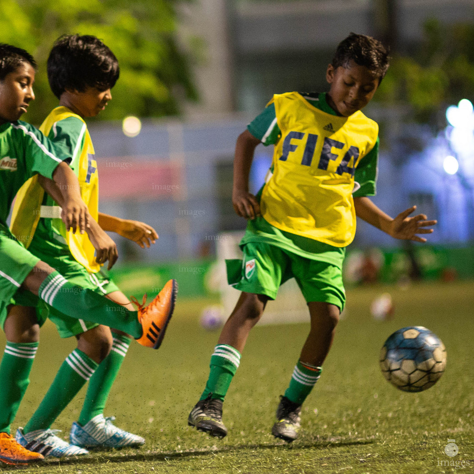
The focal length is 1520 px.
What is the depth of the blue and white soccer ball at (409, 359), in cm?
670.3
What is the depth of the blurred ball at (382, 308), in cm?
1771.9
